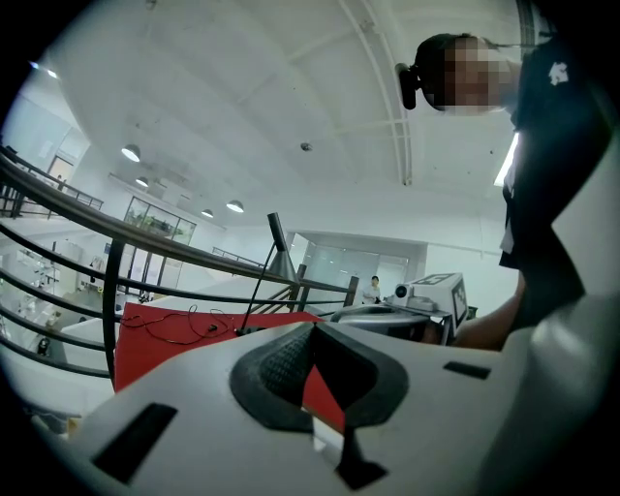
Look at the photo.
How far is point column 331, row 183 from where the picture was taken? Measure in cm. 371.7 cm
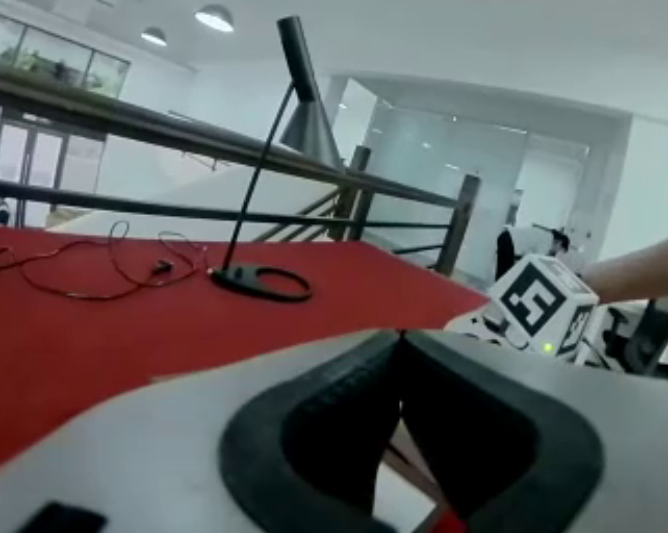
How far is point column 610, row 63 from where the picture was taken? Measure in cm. 158.5 cm
